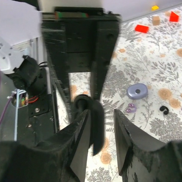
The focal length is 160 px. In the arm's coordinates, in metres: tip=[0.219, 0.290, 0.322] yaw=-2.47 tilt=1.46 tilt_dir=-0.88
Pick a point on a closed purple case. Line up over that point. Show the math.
Closed purple case: at (137, 91)
Spot straight below the gripper: (124, 168)
Offset right in the image: about 0.054 m
Offset up in the image: about 0.205 m
Image right, in the arm's axes = (cos(yaw), sin(yaw)) = (cos(-2.47), sin(-2.47)) = (-0.783, -0.622)
Image up, in the arm's axes = (-sin(yaw), cos(yaw)) = (0.622, -0.783)
Move = offset right * image right + offset up * image up = 0.054 * (-0.783, -0.622) + 0.205 * (0.622, -0.783) = (0.085, -0.194) m
New position = tip + move = (0.219, 0.290) + (0.085, -0.194) = (0.304, 0.096) m
Distance to move = sqrt(0.085^2 + (-0.194)^2) = 0.212 m
Lined up to begin with (within 0.02 m)? 0.212 >= 0.02, so no
